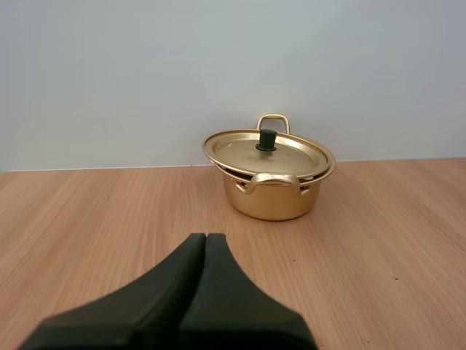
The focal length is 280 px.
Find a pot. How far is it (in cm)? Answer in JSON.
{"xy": [272, 196], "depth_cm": 33.0}
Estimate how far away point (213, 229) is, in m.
0.35
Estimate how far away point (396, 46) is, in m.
0.43
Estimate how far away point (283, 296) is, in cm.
26.9
